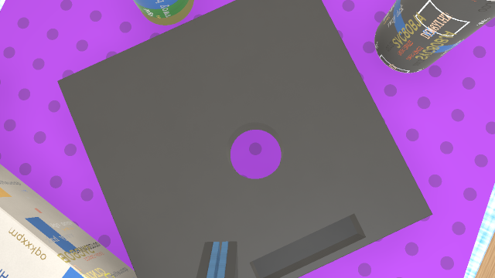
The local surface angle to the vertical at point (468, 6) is 0°.
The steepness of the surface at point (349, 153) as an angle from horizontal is 0°.
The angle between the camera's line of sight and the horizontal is 82°.
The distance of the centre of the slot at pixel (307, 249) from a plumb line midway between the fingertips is 5 centimeters.
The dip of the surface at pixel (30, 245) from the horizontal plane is 0°.
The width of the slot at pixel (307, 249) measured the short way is 2 centimeters.
